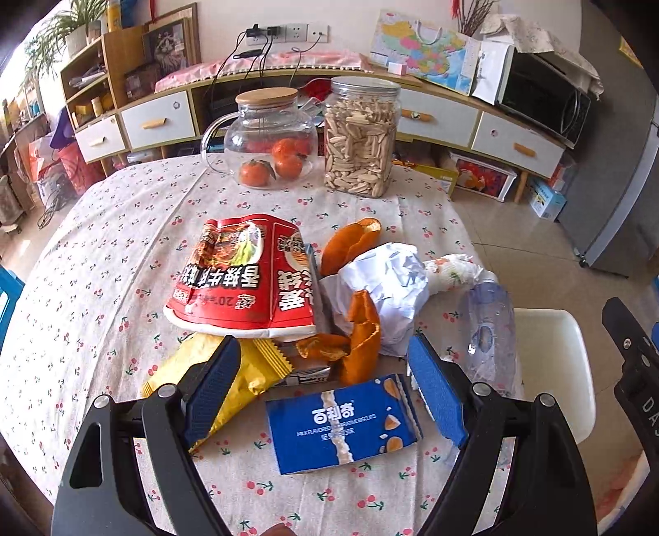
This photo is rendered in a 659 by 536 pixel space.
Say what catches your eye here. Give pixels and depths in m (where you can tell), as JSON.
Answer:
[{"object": "clear plastic bottle", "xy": [490, 330]}, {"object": "yellow wrapper", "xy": [247, 371], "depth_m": 0.146}, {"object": "blue cookie box", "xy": [344, 425], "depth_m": 0.146}, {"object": "table", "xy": [103, 231]}, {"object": "red noodle cup", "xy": [247, 276], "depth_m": 0.154}]

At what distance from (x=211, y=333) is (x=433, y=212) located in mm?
307

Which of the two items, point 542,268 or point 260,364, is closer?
point 260,364

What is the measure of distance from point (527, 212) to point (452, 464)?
122.6cm

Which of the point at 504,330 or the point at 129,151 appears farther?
the point at 129,151

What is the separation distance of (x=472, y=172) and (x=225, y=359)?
3.632 ft

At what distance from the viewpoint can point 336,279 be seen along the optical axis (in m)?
0.194

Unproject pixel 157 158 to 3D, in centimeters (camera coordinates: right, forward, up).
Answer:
(-74.7, 86.8, 50.9)

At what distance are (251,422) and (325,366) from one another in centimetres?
7.4

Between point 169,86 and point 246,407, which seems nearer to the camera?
point 246,407

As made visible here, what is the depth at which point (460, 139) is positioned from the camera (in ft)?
2.405

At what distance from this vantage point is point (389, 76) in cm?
60.9

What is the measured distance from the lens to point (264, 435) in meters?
0.154

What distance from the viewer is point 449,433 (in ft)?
0.207

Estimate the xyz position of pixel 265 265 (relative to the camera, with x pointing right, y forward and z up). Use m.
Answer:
(-0.038, 0.159, 0.005)

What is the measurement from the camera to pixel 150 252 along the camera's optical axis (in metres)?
0.251

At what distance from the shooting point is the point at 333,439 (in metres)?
0.140

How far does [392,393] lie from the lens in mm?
159
